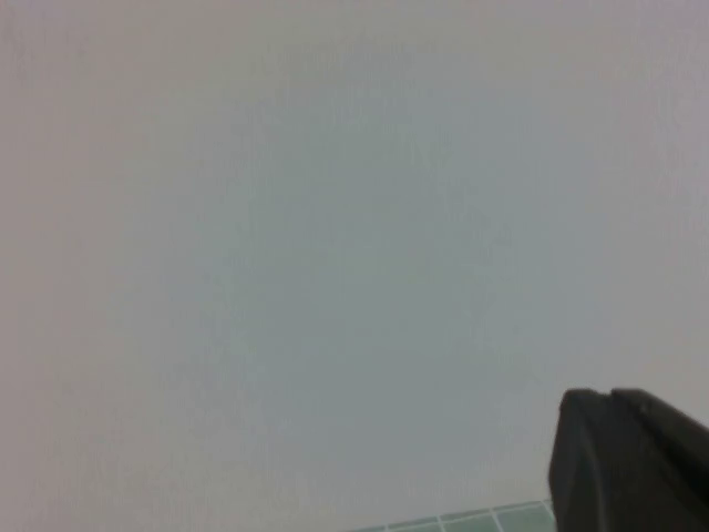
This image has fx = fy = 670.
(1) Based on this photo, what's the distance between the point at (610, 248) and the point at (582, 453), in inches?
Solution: roughly 19.9 in
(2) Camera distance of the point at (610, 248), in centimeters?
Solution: roughly 56.6 cm
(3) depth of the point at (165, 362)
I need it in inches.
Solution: roughly 21.0 in
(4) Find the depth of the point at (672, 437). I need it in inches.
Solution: roughly 3.7 in
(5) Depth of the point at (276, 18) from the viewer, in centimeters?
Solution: roughly 46.5 cm
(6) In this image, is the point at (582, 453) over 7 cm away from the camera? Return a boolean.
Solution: true
